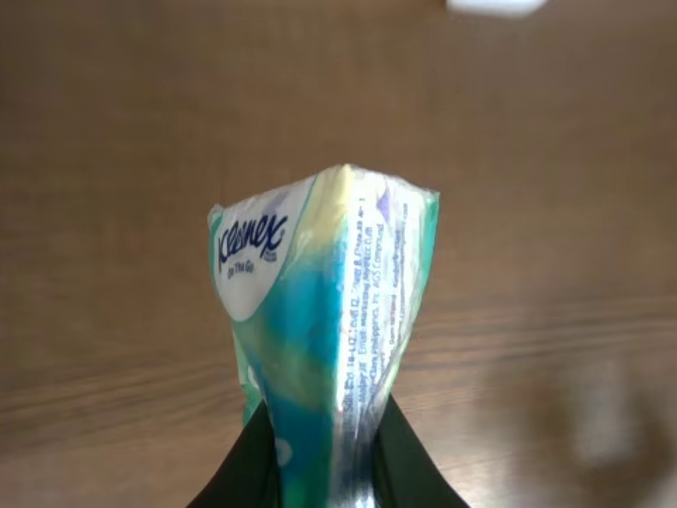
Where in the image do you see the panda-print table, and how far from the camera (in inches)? No panda-print table visible.
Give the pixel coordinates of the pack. (325, 305)
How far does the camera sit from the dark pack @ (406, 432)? Not found.
